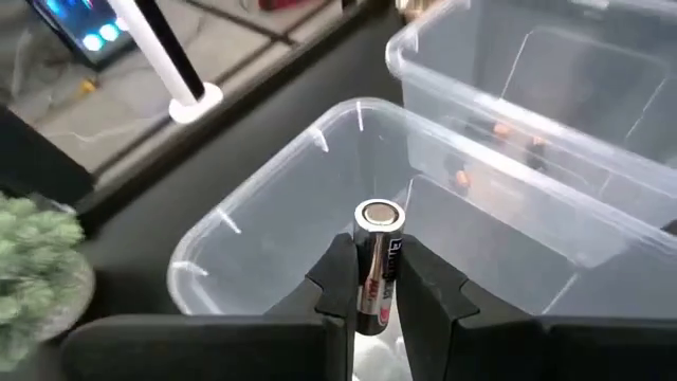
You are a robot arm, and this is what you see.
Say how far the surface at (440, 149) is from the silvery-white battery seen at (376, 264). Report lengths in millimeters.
167
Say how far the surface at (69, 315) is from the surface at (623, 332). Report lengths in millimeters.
422
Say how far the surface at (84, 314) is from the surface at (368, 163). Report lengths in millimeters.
317
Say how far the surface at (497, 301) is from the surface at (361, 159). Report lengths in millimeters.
248
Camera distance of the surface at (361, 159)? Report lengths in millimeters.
308
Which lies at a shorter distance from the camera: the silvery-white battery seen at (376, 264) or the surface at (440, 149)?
silvery-white battery seen at (376, 264)
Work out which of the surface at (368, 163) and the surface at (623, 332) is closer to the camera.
surface at (623, 332)
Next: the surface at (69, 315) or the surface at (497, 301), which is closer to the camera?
surface at (497, 301)
